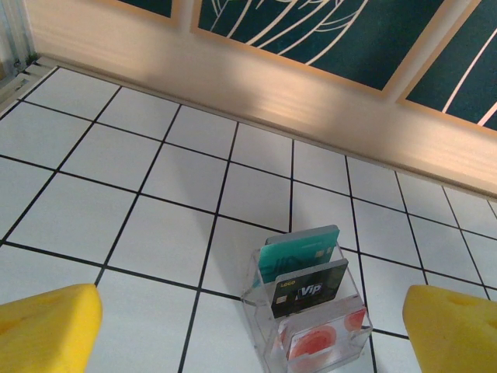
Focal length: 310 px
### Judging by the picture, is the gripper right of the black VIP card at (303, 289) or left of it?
Left

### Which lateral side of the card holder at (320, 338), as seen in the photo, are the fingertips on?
Left

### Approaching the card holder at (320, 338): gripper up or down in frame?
Down

